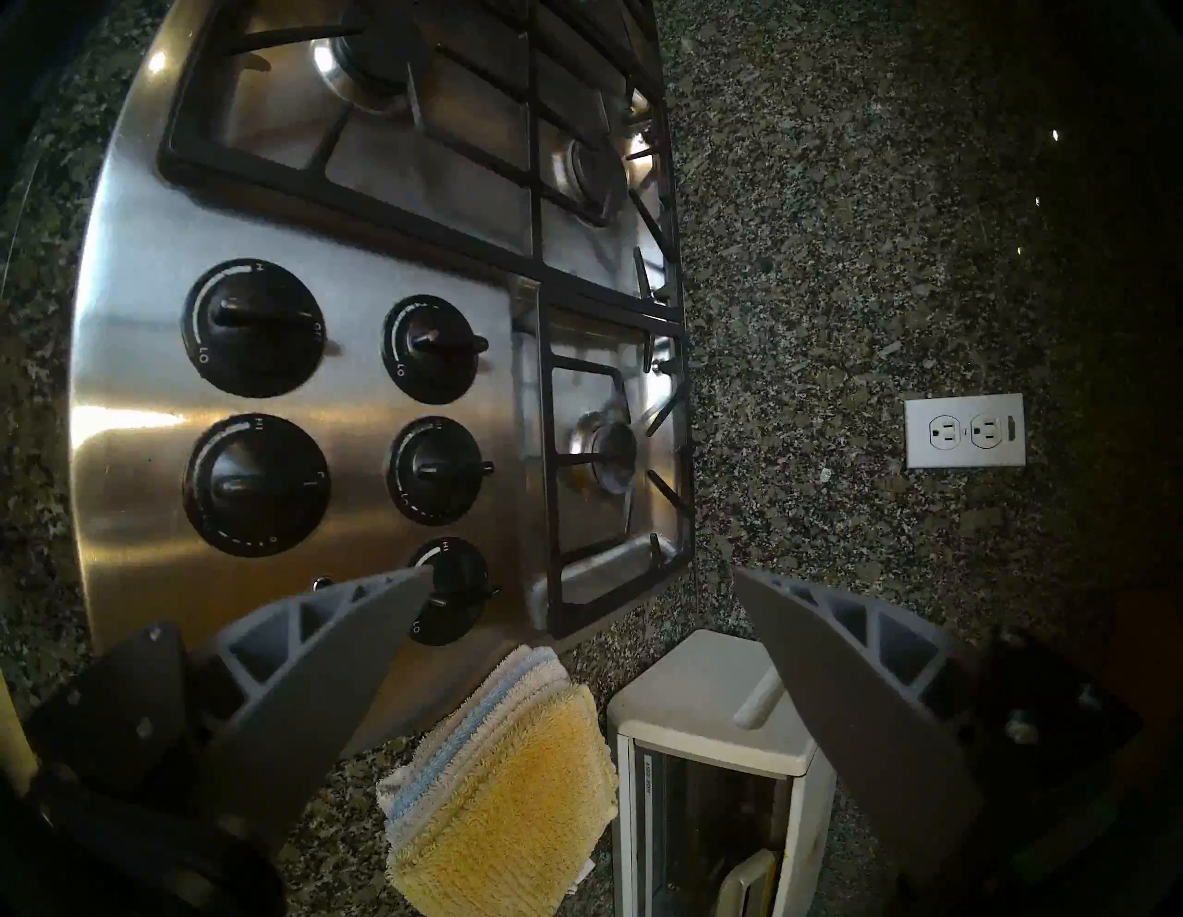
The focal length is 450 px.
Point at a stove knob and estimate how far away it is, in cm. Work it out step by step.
Pixel: (256, 475)
Edge pixels: (190, 459), (323, 513)
Span in the image = √((323 − 190)² + (513 − 459)²) = 144 px
Real span ≈ 6.7 cm
Distance from the camera = focal length × real span / span in the image = 450 × 6.7 / 144 = 20.9 cm
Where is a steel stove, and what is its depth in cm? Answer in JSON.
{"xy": [380, 332], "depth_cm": 25.3}
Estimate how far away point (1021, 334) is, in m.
0.352
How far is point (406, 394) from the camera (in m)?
0.265
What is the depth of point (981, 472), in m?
0.383
